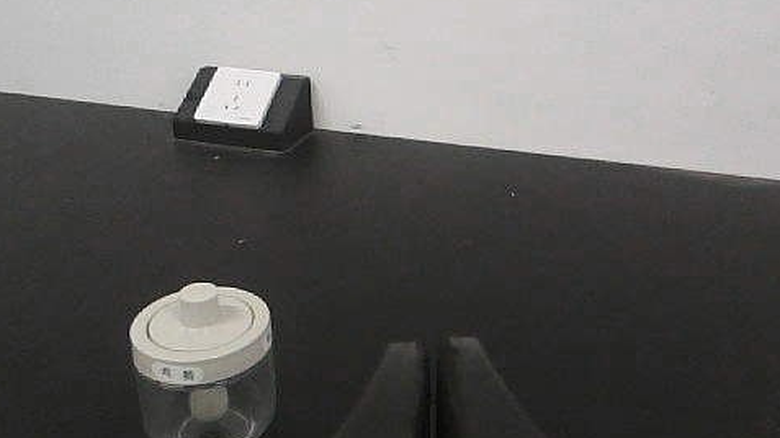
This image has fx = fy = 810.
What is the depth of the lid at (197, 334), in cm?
46.3
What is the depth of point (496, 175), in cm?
88.7
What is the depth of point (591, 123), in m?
0.925
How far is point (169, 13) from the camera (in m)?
1.017
